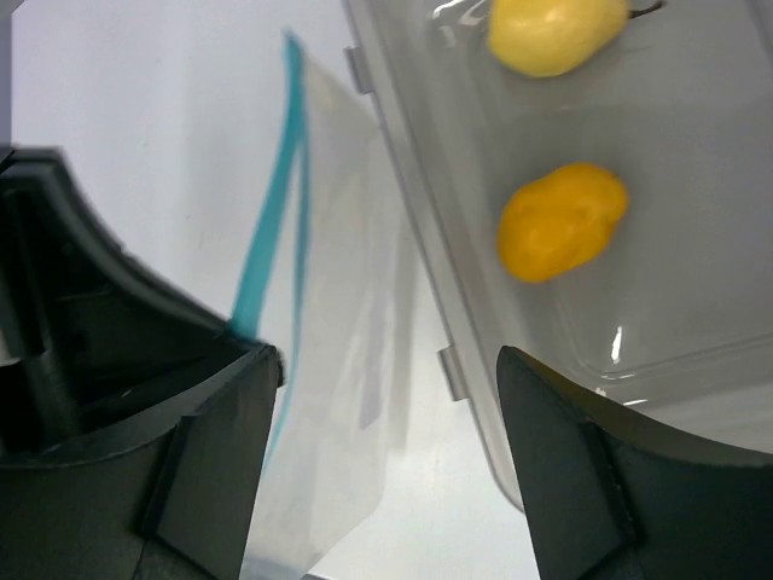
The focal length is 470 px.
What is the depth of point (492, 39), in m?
0.319
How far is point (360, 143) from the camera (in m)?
0.420
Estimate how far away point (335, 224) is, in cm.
43.1
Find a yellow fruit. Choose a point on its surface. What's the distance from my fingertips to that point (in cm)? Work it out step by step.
Where the fingertips would meet: at (385, 357), depth ≈ 14.9 cm
Yellow fruit: at (559, 220), depth ≈ 30.6 cm
Ahead = object depth − fingertip depth = 30.6 − 14.9 = 15.7 cm
Right of the fingertips ≈ 11.1 cm
Down from the fingertips ≈ -6.8 cm
Distance = √(ahead² + right² + down²) = √(15.7² + 11.1² + (-6.8)²) = 20.4 cm
